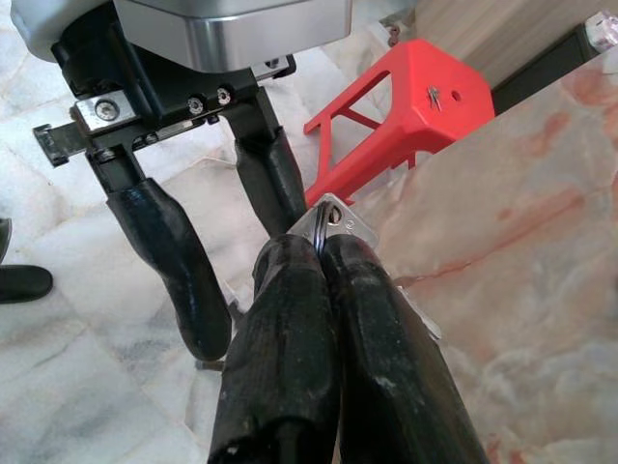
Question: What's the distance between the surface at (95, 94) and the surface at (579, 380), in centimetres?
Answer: 30.1cm

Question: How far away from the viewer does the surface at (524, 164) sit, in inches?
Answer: 13.0in

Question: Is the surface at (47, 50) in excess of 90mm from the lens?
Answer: Yes

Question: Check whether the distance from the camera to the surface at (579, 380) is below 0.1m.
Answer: No

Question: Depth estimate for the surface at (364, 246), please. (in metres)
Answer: 0.088m

